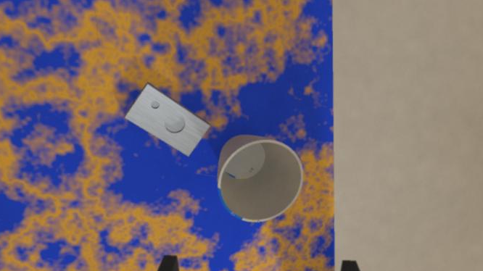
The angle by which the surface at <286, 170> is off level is 78°.
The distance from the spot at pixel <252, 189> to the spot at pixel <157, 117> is 4.7 inches.
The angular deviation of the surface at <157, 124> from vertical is 90°.
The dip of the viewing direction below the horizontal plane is 68°.
